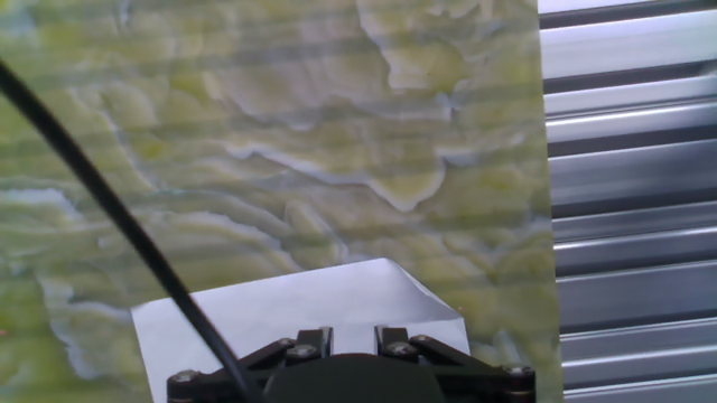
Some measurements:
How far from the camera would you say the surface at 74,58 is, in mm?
Depth: 318 millimetres.
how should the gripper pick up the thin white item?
pinch it gently by the raised, folded corner so it doesn't crumple or tear.
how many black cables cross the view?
there's one black cable.
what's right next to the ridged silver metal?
the yellow-green marbled surface is right next to it.
